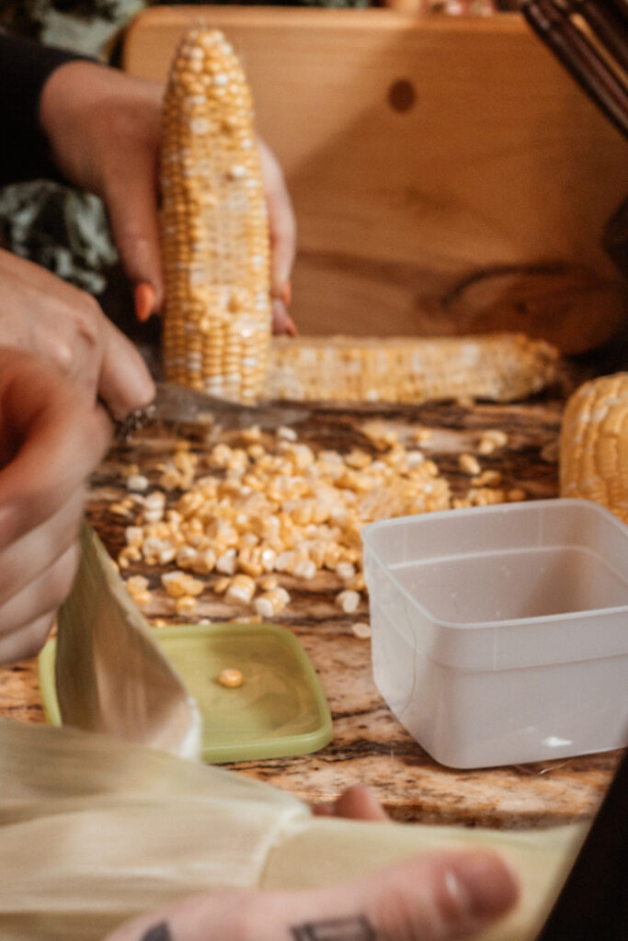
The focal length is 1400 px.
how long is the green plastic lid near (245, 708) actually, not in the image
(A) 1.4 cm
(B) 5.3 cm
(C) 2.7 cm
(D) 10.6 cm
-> D
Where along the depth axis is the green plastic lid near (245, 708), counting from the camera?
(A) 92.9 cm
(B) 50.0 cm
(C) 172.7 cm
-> B
